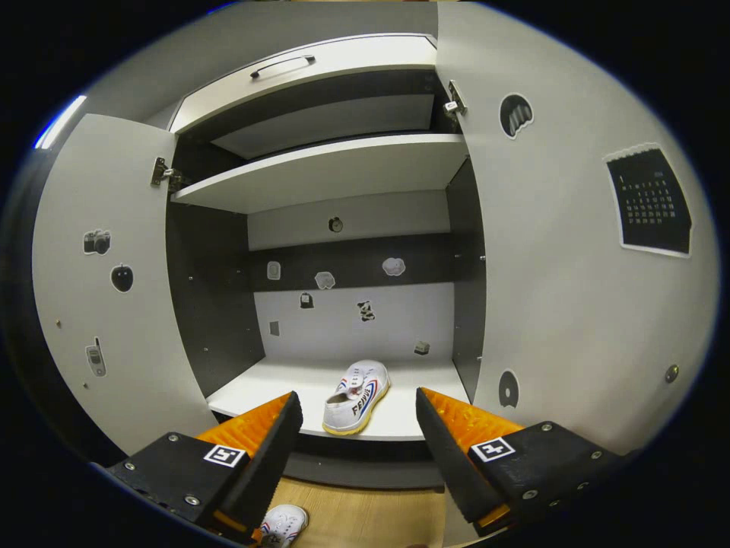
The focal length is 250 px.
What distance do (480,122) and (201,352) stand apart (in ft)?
2.02

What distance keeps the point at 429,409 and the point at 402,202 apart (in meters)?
0.49

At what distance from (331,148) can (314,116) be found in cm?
23.3

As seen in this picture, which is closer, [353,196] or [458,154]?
[458,154]

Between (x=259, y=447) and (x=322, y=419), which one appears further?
(x=322, y=419)

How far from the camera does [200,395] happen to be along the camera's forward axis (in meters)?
0.34

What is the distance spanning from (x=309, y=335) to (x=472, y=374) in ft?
1.32

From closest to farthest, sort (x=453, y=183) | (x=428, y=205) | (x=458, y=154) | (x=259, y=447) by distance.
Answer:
1. (x=259, y=447)
2. (x=458, y=154)
3. (x=453, y=183)
4. (x=428, y=205)

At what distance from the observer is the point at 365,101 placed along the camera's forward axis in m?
0.37

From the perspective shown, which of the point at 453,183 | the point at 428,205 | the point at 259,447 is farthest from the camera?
the point at 428,205

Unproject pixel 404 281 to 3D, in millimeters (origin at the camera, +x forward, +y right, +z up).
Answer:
(547, 91, -20)

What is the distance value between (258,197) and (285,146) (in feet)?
0.74

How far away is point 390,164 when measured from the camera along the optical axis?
34.9 centimetres

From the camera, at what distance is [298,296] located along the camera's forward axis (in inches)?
22.95

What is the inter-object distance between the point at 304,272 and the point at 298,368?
27.5 centimetres

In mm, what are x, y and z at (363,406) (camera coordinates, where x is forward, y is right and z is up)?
(331, -1, -236)

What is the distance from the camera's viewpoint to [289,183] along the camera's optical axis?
1.305 feet

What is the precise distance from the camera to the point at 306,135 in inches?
19.73

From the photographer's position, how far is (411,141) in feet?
0.90

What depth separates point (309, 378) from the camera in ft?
1.64

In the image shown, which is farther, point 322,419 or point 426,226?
point 426,226

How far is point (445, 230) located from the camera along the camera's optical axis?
52.2 centimetres

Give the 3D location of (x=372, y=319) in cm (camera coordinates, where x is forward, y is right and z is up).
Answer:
(56.6, 1.8, -12.1)
